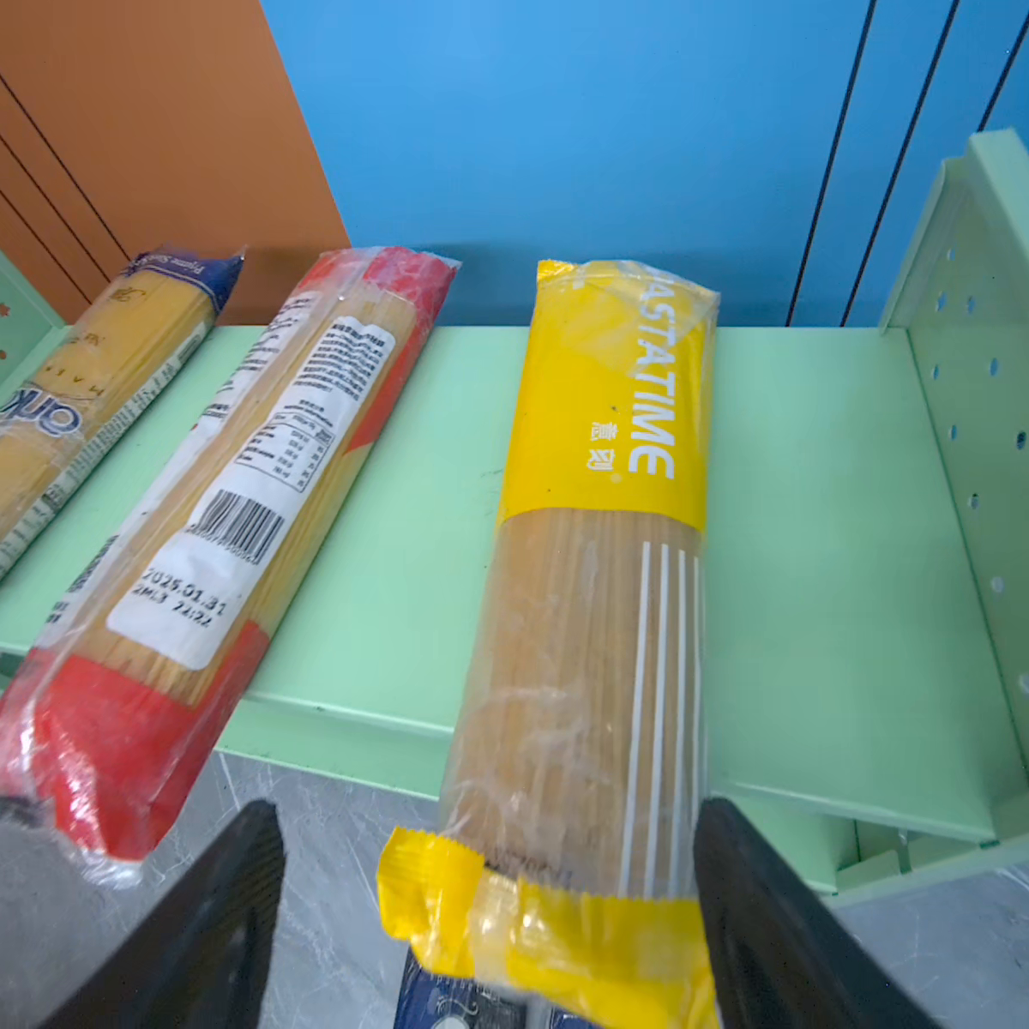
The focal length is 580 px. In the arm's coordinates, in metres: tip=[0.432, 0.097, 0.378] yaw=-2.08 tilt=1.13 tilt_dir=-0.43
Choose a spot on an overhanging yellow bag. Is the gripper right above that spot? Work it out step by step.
Overhanging yellow bag: at (601, 534)
Going straight down, the gripper lands at: (527, 871)
Offset right in the picture ≈ 0.027 m
Offset up in the picture ≈ 0.086 m
Picture right, in the arm's axes = (cos(yaw), sin(yaw)) = (cos(-2.08), sin(-2.08)) = (-0.487, -0.873)
Picture up, in the arm's axes = (-sin(yaw), cos(yaw)) = (0.873, -0.487)
Move = offset right × picture right + offset up × picture up = 0.027 × (-0.487, -0.873) + 0.086 × (0.873, -0.487) = (0.062, -0.065) m
Goal = tip + move = (0.432, 0.097) + (0.062, -0.065) = (0.494, 0.032) m
Distance to move = √(0.062² + (-0.065)²) = 0.090 m
Lined up (within 0.02 m)? 0.090 ≥ 0.02, so no
